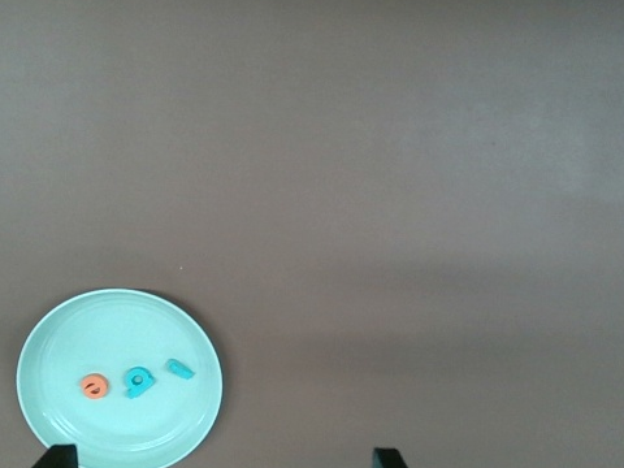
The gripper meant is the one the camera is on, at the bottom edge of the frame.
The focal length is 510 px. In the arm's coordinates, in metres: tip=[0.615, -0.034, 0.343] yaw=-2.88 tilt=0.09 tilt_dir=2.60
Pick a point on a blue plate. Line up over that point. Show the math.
Blue plate: pixel (113, 333)
Spot straight below the gripper: (227, 274)
Offset right in the picture ≈ -0.115 m
Offset up in the picture ≈ -0.057 m
Picture right, in the arm's axes = (cos(yaw), sin(yaw)) = (cos(-2.88), sin(-2.88)) = (-0.966, -0.259)
Picture up, in the arm's axes = (-sin(yaw), cos(yaw)) = (0.259, -0.966)
Move = offset right * picture right + offset up * picture up = -0.115 * (-0.966, -0.259) + (-0.057) * (0.259, -0.966) = (0.096, 0.085) m
New position = tip + move = (0.615, -0.034) + (0.096, 0.085) = (0.711, 0.051) m
Distance to move = sqrt(0.096^2 + 0.085^2) = 0.128 m
Lined up already (within 0.02 m)? 0.128 >= 0.02, so no
